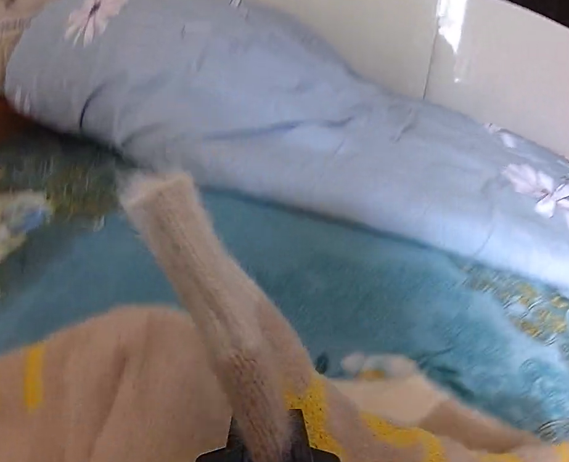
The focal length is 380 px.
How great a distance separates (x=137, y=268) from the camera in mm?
366

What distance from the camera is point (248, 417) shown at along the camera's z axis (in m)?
0.093

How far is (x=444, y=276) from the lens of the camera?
39.8 centimetres

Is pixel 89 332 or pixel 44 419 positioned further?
pixel 89 332

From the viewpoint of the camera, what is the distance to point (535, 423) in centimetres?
23.5

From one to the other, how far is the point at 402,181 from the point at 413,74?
45.73 inches

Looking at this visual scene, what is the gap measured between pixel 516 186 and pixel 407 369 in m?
0.423

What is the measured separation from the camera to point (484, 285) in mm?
392

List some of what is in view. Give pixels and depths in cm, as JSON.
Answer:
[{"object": "light blue floral duvet", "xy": [316, 132], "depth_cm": 56.8}, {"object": "beige fuzzy sweater", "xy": [82, 404], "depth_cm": 17.5}, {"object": "teal floral blanket", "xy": [409, 306], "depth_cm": 35.0}]

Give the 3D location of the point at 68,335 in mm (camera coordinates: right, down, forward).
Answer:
(-139, 61, 209)

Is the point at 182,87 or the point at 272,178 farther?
the point at 182,87

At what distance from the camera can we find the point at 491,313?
353mm

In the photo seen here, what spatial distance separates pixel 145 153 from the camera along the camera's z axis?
1.803 feet

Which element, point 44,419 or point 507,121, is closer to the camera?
point 44,419

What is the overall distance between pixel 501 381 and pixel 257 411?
0.917ft

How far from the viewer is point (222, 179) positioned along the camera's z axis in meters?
0.510

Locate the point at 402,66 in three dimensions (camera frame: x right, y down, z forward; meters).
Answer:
(0.481, -0.699, 1.416)

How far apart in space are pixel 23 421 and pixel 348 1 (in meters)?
1.651
